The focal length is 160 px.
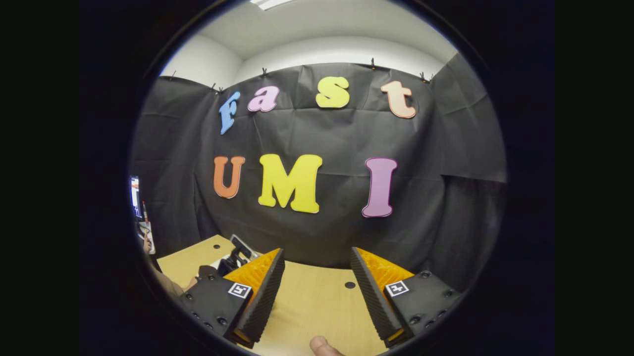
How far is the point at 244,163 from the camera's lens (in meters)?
0.880

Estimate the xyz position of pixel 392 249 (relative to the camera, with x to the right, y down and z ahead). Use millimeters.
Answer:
(400, 330, 723)

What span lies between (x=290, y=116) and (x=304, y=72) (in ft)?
1.185

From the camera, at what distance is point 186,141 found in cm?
92.1

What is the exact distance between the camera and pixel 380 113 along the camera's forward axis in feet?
2.180

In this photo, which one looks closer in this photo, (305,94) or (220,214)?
(305,94)

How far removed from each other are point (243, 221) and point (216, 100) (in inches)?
44.45

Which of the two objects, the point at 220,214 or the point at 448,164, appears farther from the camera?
the point at 220,214

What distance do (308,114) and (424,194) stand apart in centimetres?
73.4

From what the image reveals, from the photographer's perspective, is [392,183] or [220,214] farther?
[220,214]

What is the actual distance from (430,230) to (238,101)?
1487 mm

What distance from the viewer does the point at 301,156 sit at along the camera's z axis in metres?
0.767

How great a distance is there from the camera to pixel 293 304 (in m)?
0.517

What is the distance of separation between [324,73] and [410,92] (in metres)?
0.500

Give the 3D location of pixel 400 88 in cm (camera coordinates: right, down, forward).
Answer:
(46.8, -64.5, 61.8)

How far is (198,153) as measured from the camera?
3.379 feet

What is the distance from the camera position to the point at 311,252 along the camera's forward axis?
32.82 inches

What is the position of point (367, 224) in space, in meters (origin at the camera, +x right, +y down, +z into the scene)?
(0.253, 0.167, 0.738)

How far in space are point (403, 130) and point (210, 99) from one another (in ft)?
4.953

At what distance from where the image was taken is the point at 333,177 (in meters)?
0.743

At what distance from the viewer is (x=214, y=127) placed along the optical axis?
0.953 meters
